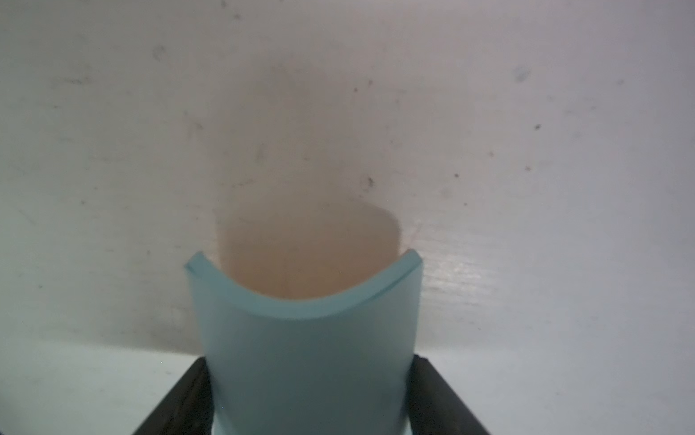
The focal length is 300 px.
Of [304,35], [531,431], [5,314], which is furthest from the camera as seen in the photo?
[531,431]

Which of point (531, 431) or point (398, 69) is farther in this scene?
point (531, 431)

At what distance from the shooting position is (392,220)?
0.293 feet

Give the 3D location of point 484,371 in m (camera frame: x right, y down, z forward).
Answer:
(0.048, 0.051, 0.115)

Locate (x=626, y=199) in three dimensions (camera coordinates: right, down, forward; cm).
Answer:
(7.8, -0.5, 9.3)

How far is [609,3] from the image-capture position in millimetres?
73

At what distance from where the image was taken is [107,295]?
0.090 m

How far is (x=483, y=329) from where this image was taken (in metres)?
0.107

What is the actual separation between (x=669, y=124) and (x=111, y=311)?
0.553ft

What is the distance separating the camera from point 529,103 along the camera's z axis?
0.262ft

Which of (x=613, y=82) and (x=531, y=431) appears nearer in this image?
(x=613, y=82)

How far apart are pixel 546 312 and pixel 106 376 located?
6.02 inches

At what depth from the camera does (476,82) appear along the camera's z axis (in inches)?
3.02

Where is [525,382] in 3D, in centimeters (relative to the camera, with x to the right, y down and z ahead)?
(6.4, 5.5, 11.8)

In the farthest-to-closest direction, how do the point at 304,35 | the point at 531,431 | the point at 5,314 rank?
the point at 531,431
the point at 5,314
the point at 304,35

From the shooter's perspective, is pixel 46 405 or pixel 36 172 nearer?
pixel 36 172

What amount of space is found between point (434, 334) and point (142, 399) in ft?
0.353

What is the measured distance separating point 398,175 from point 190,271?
0.064m

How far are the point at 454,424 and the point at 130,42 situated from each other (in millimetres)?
114

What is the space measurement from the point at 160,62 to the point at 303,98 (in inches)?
1.41

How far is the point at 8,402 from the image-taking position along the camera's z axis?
10.3cm

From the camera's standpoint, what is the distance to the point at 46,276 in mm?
86

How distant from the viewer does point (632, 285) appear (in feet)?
0.343
